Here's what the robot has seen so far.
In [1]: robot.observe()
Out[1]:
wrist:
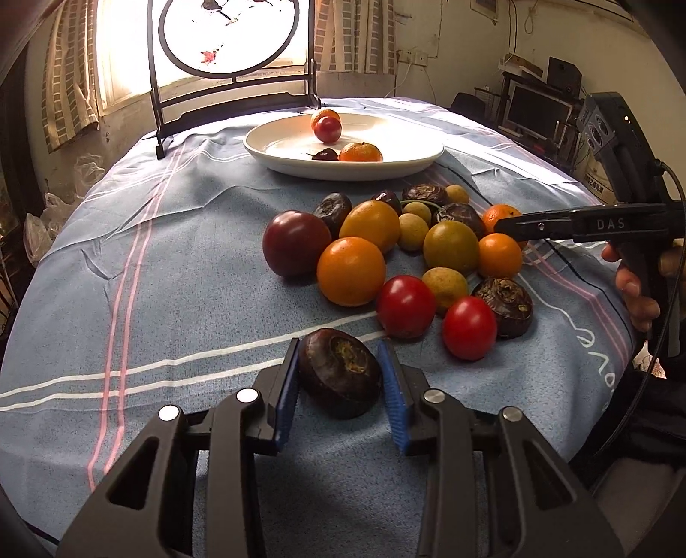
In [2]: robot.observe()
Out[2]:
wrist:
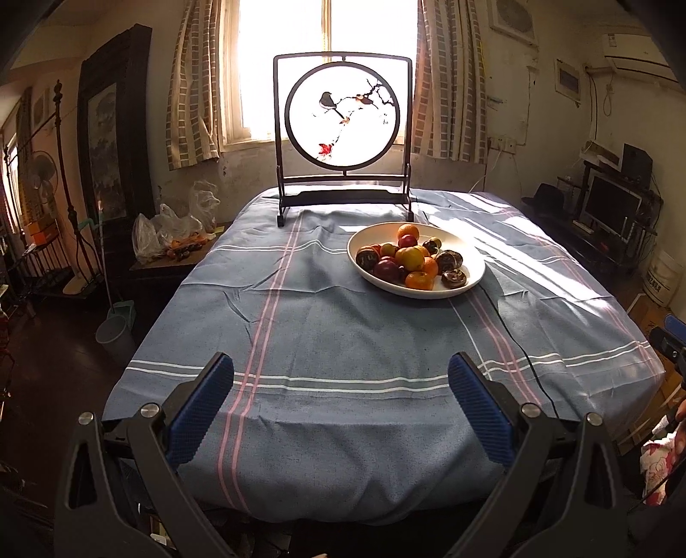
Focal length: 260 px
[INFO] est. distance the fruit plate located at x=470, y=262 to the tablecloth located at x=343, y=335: 11.5 inches.
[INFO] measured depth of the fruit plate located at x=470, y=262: 18.1 inches.
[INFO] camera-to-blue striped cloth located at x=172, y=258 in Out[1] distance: 7.0 inches.
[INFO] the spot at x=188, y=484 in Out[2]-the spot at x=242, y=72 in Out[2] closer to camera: The spot at x=188, y=484 in Out[2].
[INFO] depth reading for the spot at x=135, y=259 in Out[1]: 6.9 inches.
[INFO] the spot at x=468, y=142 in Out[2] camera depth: 42.2 inches.
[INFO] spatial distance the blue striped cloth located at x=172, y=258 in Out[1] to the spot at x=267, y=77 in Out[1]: 19.2 inches.
